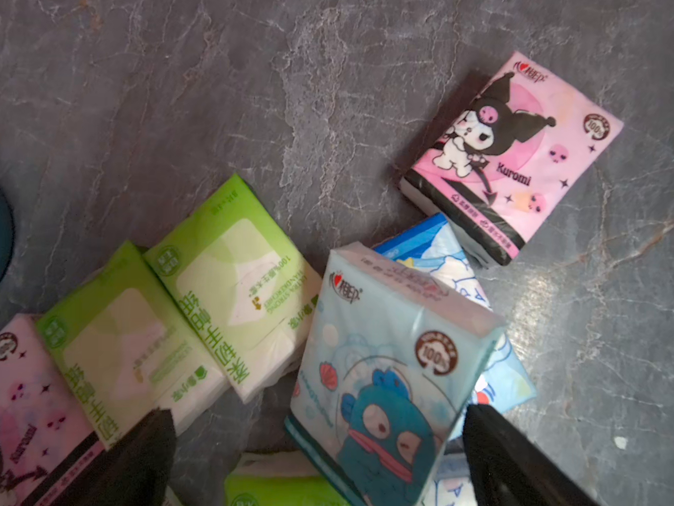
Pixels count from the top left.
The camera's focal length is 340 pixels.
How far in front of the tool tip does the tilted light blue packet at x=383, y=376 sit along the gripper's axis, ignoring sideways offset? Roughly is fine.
The tilted light blue packet at x=383, y=376 is 1 cm ahead.
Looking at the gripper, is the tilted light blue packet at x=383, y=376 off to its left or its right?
That's right.
